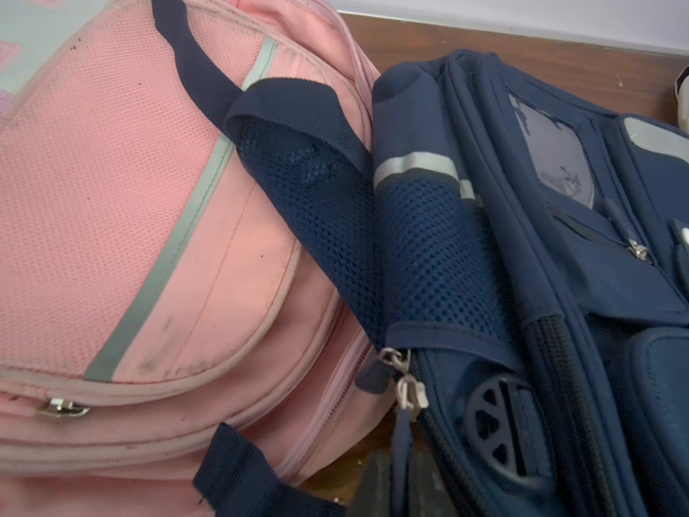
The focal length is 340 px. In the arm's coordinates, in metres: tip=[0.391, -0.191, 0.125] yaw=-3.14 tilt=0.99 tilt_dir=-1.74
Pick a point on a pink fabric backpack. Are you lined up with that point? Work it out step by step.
Pink fabric backpack: pixel (126, 311)
Where the gripper would land, going straight down: (392, 435)
Gap right in the image ≈ -0.097 m
Gap up in the image ≈ 0.041 m
Image right, in the arm's axes = (cos(yaw), sin(yaw)) = (cos(-3.14), sin(-3.14)) = (-1.000, -0.002)
Image up, in the arm's axes = (-sin(yaw), cos(yaw)) = (0.002, -1.000)
Move = gap right · image right + gap up · image up = -0.097 · (-1.000, -0.002) + 0.041 · (0.002, -1.000) = (0.097, -0.041) m
Target = tip + move = (0.391, -0.191) + (0.097, -0.041) = (0.488, -0.232) m
Length of the move = √(0.097² + (-0.041)²) = 0.105 m
Lined up (within 0.02 m)? 0.105 ≥ 0.02, so no
